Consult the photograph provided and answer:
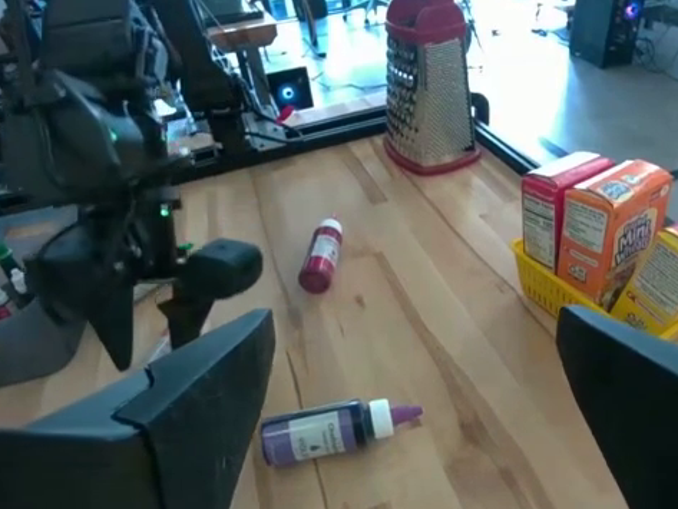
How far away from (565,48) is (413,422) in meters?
3.910

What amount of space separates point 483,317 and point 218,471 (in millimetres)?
389

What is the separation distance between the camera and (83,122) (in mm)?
282

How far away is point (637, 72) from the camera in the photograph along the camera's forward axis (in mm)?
2878

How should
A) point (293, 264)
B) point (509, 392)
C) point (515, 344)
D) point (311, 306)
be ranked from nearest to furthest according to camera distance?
point (509, 392)
point (515, 344)
point (311, 306)
point (293, 264)

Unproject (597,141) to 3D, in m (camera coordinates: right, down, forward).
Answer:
(1.329, -0.583, 2.277)

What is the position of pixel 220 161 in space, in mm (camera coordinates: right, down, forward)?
(-185, -147, 754)

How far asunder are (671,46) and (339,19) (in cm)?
289.4

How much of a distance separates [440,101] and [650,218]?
338mm

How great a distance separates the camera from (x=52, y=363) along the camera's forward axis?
46.8 centimetres

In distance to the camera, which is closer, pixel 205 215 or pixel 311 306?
pixel 311 306

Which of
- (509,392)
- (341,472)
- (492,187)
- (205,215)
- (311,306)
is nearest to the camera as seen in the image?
(341,472)

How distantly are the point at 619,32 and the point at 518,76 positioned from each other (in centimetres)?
69.8

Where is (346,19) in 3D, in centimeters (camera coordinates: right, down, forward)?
(7.7, -226.5, 447.8)

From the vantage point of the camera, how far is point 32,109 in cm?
28.0

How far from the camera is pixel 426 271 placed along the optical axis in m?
0.500

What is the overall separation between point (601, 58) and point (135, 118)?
348.8cm

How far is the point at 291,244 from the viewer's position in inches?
22.75

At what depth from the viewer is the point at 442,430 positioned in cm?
35.5

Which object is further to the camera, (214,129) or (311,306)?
(214,129)

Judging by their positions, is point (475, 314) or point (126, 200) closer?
point (126, 200)

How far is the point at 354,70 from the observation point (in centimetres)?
354.8

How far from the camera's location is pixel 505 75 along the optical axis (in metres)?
3.167
